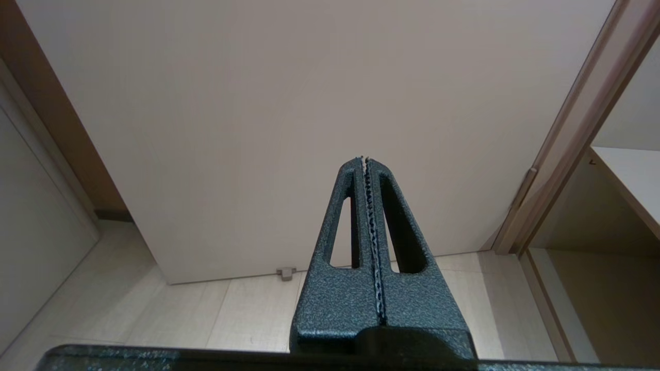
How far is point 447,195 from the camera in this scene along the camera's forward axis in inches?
29.65

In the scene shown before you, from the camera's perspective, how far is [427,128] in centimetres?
62.4

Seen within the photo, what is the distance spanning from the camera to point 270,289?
83.8 cm

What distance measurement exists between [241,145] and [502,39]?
0.477m

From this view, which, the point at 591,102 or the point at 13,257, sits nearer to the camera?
the point at 591,102

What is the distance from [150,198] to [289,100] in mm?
347

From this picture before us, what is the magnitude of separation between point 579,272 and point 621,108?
410mm

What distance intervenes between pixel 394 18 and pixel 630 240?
0.798 metres

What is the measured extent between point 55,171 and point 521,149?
1.088 meters

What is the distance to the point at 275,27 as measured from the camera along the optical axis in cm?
48.1

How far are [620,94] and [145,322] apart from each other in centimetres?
109.7

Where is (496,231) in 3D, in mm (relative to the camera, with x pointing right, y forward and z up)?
(429, 868, -117)

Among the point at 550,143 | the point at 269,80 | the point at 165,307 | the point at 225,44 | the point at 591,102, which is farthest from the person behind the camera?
the point at 165,307

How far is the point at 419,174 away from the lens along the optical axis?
702 millimetres

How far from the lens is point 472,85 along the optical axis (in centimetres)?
57.6

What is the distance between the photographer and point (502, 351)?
720 mm

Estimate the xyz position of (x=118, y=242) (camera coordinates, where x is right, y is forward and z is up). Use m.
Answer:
(-0.632, 0.953, -0.163)

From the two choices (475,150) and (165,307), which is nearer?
(475,150)

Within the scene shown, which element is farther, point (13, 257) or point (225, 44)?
point (13, 257)

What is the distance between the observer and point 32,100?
76.6 centimetres

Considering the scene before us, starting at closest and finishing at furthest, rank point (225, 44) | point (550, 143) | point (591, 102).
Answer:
point (225, 44) → point (591, 102) → point (550, 143)

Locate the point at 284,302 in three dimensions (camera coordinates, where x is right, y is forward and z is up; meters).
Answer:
(-0.121, 0.816, -0.288)

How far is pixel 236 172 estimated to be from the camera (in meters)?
0.638
